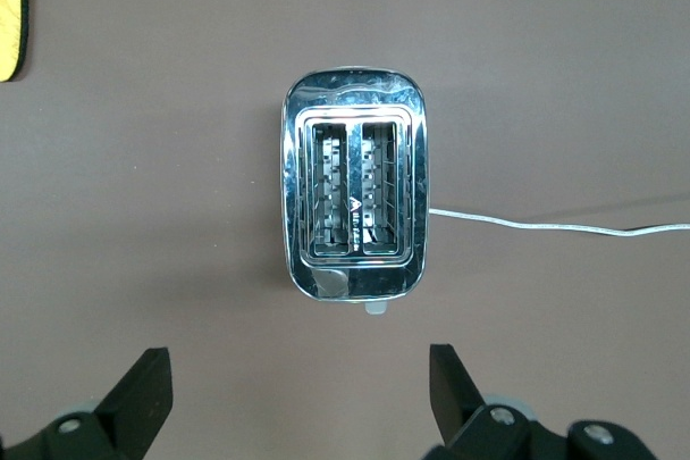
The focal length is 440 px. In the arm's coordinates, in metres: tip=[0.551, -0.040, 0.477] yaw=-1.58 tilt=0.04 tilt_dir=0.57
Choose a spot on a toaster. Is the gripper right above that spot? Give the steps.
Toaster: at (355, 199)
Going straight down, the gripper lands at: (323, 225)
Offset right in the image ≈ 0.035 m
Offset up in the image ≈ 0.028 m
Image right, in the arm's axes = (cos(yaw), sin(yaw)) = (cos(-1.58), sin(-1.58)) = (-0.009, -1.000)
Image up, in the arm's axes = (-sin(yaw), cos(yaw)) = (1.000, -0.009)
Move = offset right * image right + offset up * image up = 0.035 * (-0.009, -1.000) + 0.028 * (1.000, -0.009) = (0.028, -0.035) m
Goal = tip + move = (0.551, -0.040) + (0.028, -0.035) = (0.579, -0.075) m
Distance to move = sqrt(0.028^2 + (-0.035)^2) = 0.045 m
Lined up (within 0.02 m)? 0.045 >= 0.02, so no
